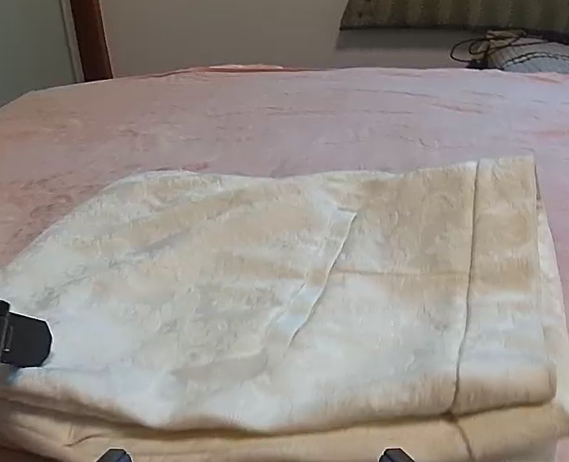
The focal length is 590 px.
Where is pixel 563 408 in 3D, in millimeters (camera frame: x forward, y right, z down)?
(168, 90, 54)

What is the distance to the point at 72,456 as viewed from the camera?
19.2cm

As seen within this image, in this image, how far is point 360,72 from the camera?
836mm

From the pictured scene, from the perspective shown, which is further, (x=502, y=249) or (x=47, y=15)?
(x=47, y=15)

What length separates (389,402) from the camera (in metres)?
0.182

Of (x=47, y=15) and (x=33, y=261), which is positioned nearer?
(x=33, y=261)

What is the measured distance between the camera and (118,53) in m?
1.767

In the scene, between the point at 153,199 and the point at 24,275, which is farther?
the point at 153,199

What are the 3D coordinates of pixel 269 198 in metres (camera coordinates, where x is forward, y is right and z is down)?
(0.334, -0.009, -0.018)

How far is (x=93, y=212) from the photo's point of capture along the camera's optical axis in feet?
1.167

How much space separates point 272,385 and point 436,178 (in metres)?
0.163

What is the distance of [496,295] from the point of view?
0.245 meters

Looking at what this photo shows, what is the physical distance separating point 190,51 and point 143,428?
5.438ft

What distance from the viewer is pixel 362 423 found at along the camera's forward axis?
7.29 inches

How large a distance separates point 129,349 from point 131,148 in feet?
1.286

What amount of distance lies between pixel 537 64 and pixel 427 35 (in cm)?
48.7

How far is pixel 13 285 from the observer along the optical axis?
28.9cm
